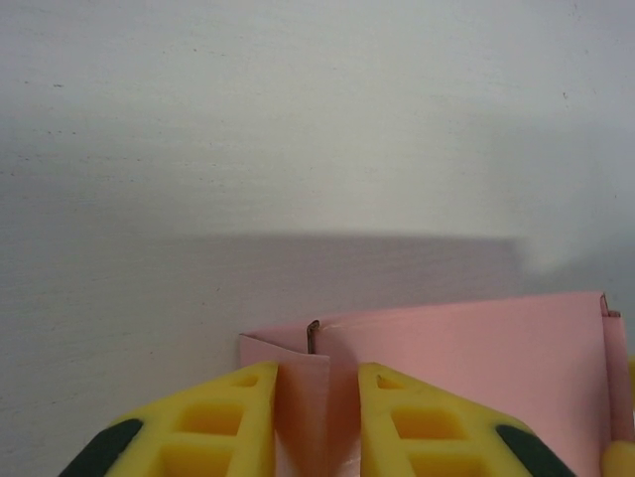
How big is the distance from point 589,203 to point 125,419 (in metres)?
0.282

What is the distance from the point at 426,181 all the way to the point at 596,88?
0.645 ft

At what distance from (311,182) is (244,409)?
85 mm

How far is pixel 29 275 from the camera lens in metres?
0.092

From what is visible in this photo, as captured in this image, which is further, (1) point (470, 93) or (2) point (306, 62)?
(1) point (470, 93)

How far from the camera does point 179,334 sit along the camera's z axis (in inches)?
4.26

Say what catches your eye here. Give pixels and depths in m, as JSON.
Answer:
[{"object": "paper box", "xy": [466, 343], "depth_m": 0.110}]

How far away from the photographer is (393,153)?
160 mm

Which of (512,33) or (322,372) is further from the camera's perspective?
(512,33)

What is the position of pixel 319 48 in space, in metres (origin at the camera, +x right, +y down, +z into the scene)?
(0.002, -0.071, 0.145)

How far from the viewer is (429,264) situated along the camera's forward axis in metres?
0.163

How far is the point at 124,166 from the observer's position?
0.346ft

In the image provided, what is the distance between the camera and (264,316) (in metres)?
0.122

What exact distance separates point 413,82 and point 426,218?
6.0 cm

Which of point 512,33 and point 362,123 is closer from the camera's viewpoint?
point 362,123

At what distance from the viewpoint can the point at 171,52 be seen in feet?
0.378

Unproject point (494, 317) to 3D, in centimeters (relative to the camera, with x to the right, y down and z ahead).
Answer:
(5.5, 2.4, 11.8)

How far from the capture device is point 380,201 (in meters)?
0.153
